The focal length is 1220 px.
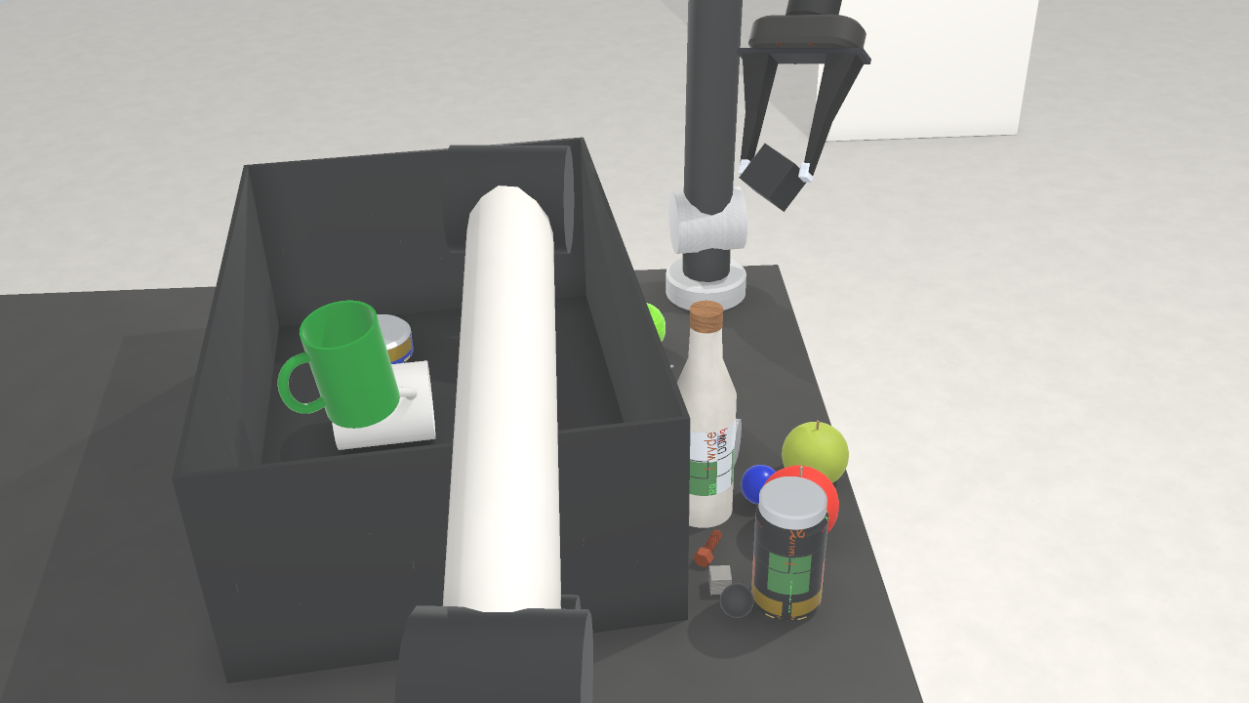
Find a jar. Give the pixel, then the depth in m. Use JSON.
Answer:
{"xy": [789, 548], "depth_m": 1.034}

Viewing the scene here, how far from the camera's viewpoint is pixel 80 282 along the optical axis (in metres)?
3.045

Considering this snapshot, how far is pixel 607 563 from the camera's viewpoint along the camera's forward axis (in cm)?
103.8

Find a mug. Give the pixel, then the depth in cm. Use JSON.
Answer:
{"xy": [345, 369], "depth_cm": 114.1}

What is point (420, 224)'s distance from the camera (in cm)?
149.2

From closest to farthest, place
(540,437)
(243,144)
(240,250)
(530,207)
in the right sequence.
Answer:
(540,437) < (530,207) < (240,250) < (243,144)

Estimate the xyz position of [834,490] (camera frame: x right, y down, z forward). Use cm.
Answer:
(19.9, 13.2, 115.5)

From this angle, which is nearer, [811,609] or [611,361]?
[811,609]

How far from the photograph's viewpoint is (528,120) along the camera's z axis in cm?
392.0

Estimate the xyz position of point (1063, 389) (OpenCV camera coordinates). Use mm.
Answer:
(926, 79, 2571)

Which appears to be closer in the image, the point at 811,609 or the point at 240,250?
the point at 811,609

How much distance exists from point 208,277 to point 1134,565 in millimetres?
2217

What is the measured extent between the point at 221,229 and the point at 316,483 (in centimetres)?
252.7

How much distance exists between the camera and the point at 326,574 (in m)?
0.992

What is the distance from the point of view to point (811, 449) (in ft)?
3.970

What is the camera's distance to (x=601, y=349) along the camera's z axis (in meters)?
1.473

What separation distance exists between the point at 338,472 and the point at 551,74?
3.510 metres

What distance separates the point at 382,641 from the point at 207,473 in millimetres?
224

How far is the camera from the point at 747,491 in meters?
1.206
